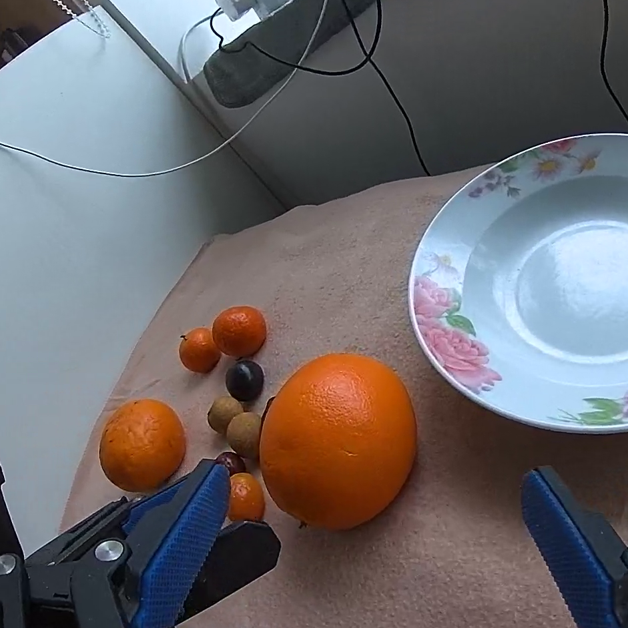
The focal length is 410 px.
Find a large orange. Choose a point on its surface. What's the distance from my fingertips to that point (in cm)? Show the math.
Where the fingertips would meet: pixel (374, 469), depth ≈ 12.9 cm
Large orange: pixel (337, 452), depth ≈ 14.4 cm
Forward = object depth - fingertip depth = 14.4 - 12.9 = 1.5 cm
Right of the fingertips ≈ -1.3 cm
Down from the fingertips ≈ -0.2 cm
Distance = √(forward² + right² + down²) = √(1.5² + (-1.3)² + (-0.2)²) = 2.0 cm
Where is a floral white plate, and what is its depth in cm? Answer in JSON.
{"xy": [600, 283], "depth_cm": 17.2}
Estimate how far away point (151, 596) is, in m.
0.059
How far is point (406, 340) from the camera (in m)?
0.224
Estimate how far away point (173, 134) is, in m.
0.444
